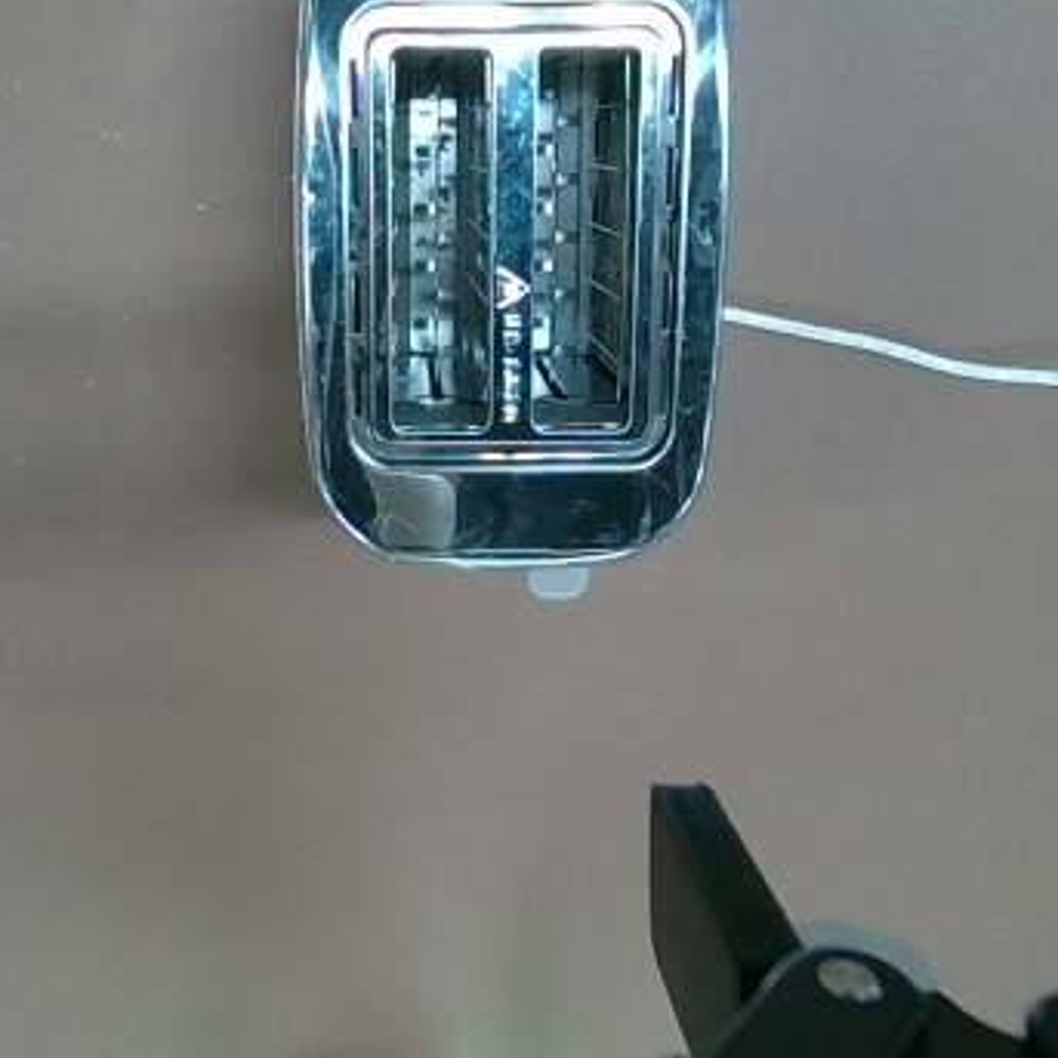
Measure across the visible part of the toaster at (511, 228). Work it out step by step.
Actual span ~ 15.2 cm
Opposite edges: (297, 228), (723, 228)
Apparent span = 723 - 297 = 426 px
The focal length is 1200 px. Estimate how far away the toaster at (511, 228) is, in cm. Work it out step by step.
Depth = focal length * actual span / apparent span = 1200 * 15.2 / 426 = 42.8 cm
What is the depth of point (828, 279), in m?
0.608
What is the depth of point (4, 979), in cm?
69.5
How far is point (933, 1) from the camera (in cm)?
58.1
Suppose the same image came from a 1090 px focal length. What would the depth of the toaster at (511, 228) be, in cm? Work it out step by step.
Depth = focal length * actual span / apparent span = 1090 * 15.2 / 426 = 38.9 cm
